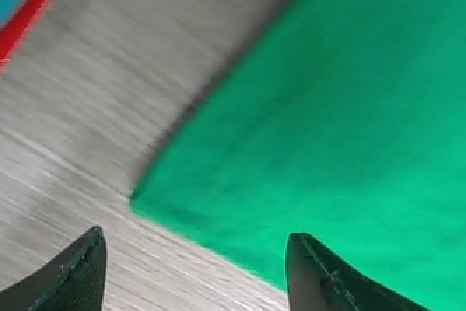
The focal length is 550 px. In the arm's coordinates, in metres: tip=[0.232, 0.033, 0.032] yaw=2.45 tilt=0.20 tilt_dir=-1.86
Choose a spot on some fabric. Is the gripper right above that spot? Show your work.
Fabric: pixel (445, 114)
Spot straight below the gripper: (206, 185)
Error right in the picture ≈ 0.062 m
Error up in the picture ≈ 0.030 m
Picture right, in the arm's axes = (cos(yaw), sin(yaw)) = (cos(2.45), sin(2.45)) = (-0.770, 0.638)
Picture up, in the arm's axes = (-sin(yaw), cos(yaw)) = (-0.638, -0.770)
Move = error right × picture right + error up × picture up = 0.062 × (-0.770, 0.638) + 0.030 × (-0.638, -0.770) = (-0.067, 0.016) m
Target = tip + move = (0.232, 0.033) + (-0.067, 0.016) = (0.165, 0.049) m
Length of the move = √((-0.067)² + 0.016²) = 0.069 m
Lined up (within 0.02 m)? 0.069 ≥ 0.02, so no
